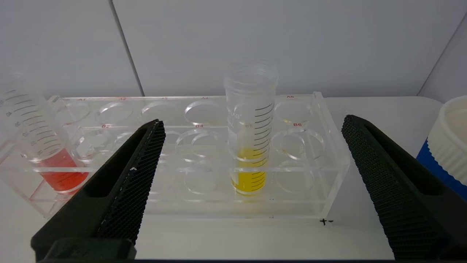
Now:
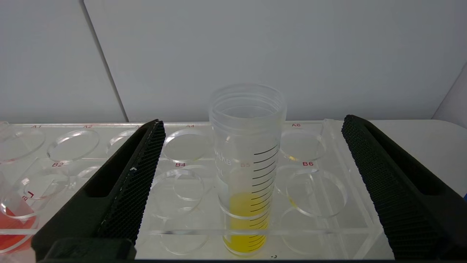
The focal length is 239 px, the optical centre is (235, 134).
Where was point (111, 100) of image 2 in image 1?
[134, 78]
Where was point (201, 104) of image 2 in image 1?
[211, 81]
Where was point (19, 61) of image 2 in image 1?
[57, 45]
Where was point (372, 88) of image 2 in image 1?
[361, 67]
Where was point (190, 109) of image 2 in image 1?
[202, 86]
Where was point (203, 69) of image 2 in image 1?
[213, 50]
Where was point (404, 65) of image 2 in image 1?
[390, 45]
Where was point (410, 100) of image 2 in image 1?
[395, 77]
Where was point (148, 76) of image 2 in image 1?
[166, 56]
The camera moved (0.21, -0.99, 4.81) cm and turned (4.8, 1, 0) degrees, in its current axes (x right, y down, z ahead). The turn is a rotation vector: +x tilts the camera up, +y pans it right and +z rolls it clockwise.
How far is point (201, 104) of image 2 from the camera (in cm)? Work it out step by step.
Match in image 1: (211, 81)
Lens distortion: small
Corrected for the turn = (211, 81) rotated by (-4.8, -1, 0) degrees = (207, 102)
Disparity in x = 207 - 201 = 6 px, too small to triangulate
Estimated depth: about 28.9 cm
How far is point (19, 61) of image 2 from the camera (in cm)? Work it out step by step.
Match in image 1: (57, 45)
Lens distortion: small
Corrected for the turn = (57, 45) rotated by (-4.8, -1, 0) degrees = (55, 66)
Disparity in x = 55 - 19 = 36 px
Pixels from centre = 55 - 235 = -180 px
Depth = (focal length * move right - pixels from centre * move ahead) / disparity = (239 * 0.21 - (-180) * 4.81) / 36 = (50.19 - (-865.8)) / 36 = 915.99 / 36 = 25.4 cm
